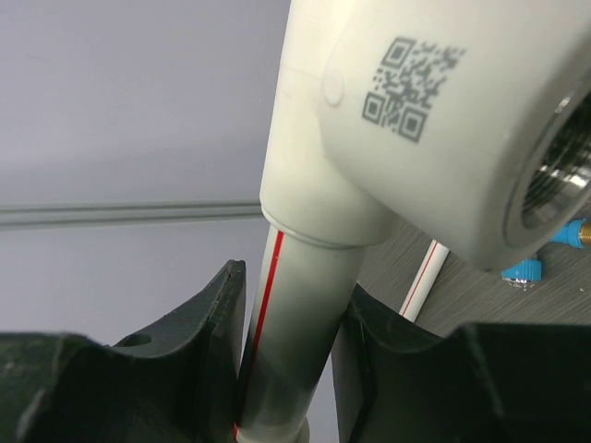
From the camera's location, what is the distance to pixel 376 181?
0.211ft

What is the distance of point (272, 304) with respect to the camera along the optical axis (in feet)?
0.32

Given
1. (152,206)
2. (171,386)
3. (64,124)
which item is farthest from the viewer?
(152,206)

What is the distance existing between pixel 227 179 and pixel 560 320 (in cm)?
55.3

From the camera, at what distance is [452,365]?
3.9cm

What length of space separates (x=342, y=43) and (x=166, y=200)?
668 millimetres

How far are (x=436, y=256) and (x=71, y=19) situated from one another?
53.5 centimetres

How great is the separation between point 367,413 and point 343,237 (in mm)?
37

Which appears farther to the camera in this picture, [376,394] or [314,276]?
[314,276]

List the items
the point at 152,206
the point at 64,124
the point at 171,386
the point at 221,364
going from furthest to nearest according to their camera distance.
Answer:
the point at 152,206 > the point at 64,124 > the point at 221,364 > the point at 171,386

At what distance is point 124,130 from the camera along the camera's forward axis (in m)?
0.54

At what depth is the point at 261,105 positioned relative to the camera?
60.0cm

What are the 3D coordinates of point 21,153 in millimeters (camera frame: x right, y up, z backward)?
(-391, 100, -510)

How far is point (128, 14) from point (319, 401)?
591mm

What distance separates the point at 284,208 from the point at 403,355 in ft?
0.14

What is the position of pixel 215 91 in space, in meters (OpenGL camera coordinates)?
(-0.123, 0.200, -0.550)

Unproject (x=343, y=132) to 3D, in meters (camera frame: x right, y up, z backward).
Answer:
(0.008, 0.016, -0.064)

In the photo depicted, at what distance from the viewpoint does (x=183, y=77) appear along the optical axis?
515 mm

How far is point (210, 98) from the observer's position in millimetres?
554

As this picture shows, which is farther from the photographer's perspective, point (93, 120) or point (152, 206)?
point (152, 206)

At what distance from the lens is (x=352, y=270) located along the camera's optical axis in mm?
91

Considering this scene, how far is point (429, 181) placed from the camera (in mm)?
56

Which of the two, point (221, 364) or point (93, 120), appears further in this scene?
point (93, 120)
